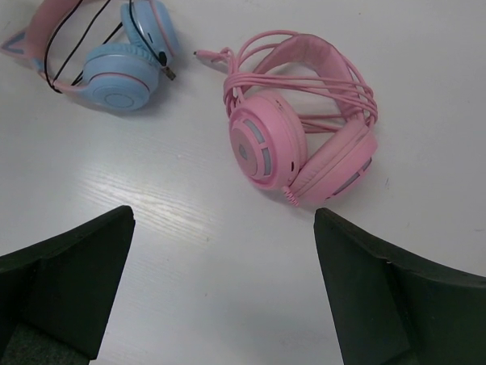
How far do I need to slide sideways to line up with the cat ear? A rough figure will do.
Just about 29 cm to the left.
Forward distance along the gripper's axis, fingertips to the pink headphones? A rough figure will do.
14 cm forward.
Report the distance the cat ear lies ahead of the fingertips along the gripper's heading. A rough figure will do.
Still 31 cm.
State the lateral offset of the pink headphones with respect to the gripper tips. A rough figure will do.
Best guess: 4 cm to the right.
